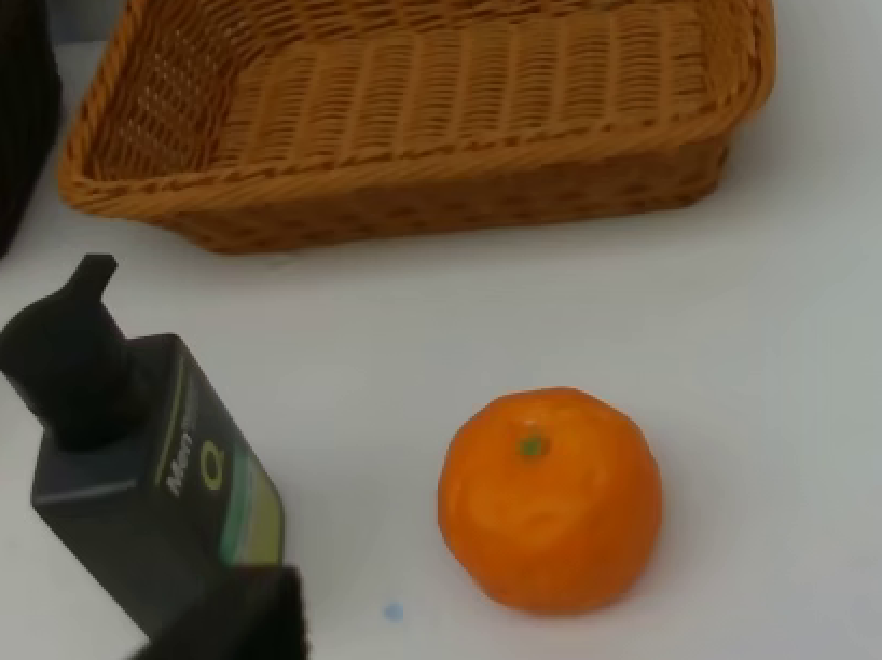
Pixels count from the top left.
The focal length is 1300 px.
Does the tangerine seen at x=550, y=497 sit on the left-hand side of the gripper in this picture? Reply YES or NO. YES
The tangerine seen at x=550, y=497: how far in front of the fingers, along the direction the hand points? about 9.4 inches
